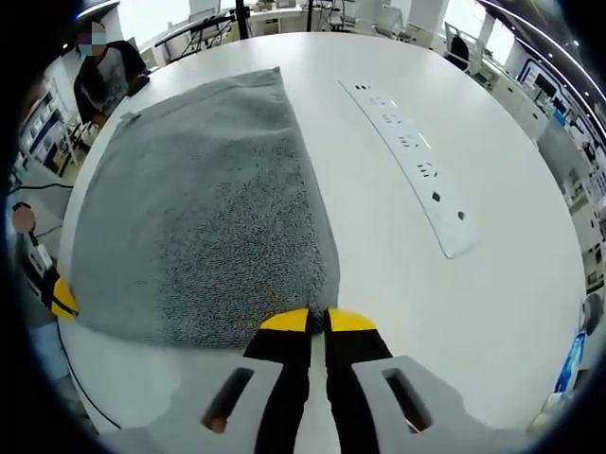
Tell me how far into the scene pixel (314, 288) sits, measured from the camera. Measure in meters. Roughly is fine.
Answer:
0.12 meters
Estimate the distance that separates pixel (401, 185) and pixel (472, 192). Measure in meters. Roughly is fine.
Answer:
0.10 meters
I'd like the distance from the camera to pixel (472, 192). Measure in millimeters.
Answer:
171 millimeters
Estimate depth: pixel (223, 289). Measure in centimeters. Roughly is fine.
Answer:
12 centimeters
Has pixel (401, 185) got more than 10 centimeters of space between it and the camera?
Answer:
yes
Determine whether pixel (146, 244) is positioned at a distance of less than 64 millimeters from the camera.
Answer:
no
